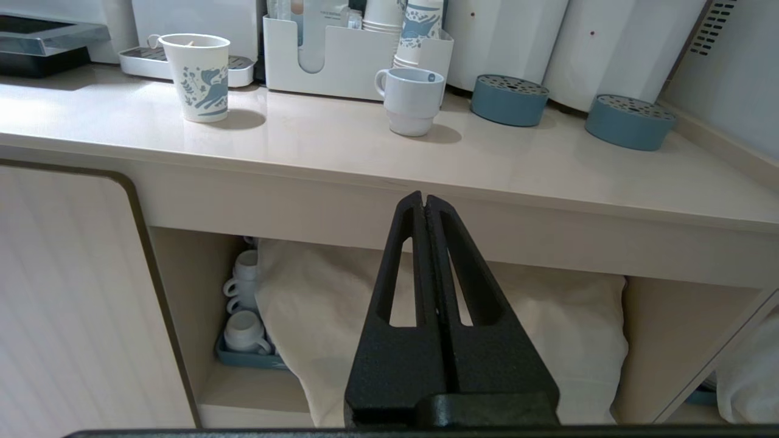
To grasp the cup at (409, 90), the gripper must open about 7.4 centimeters.
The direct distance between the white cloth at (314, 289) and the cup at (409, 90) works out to 40.2 centimeters.
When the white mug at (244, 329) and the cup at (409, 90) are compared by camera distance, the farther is the white mug.
